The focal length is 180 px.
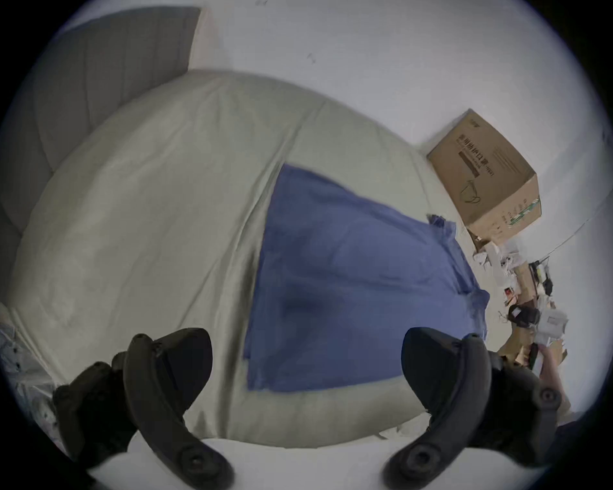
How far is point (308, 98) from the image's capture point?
62.8 cm

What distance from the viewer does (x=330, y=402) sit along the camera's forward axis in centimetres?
17.6

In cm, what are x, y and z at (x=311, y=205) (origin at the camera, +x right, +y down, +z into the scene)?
(0.9, -6.9, 31.7)

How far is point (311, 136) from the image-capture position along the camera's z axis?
0.45 metres

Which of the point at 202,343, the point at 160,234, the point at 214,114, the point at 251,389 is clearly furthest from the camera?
the point at 214,114

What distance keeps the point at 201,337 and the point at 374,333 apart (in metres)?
0.25

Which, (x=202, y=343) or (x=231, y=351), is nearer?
(x=202, y=343)

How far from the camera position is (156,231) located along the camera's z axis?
0.644 ft

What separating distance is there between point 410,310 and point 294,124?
0.54 metres

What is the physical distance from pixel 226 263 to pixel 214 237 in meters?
0.04

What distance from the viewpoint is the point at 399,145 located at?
783mm

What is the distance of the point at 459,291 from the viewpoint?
39.5cm

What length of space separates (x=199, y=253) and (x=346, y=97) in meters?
1.01

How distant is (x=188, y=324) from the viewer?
16.7 centimetres

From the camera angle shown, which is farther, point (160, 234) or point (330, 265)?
point (330, 265)

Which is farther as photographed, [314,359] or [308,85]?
[308,85]

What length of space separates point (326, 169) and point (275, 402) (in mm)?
430

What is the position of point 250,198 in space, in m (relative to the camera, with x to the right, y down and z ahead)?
(-0.089, -0.073, 0.277)

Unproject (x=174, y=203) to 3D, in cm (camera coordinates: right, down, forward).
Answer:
(-19.5, -6.1, 22.3)

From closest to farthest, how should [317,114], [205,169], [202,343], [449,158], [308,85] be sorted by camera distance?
1. [202,343]
2. [205,169]
3. [317,114]
4. [308,85]
5. [449,158]

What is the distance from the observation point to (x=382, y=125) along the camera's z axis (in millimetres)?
866

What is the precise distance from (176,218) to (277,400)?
26.8cm

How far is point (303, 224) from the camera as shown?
0.955ft
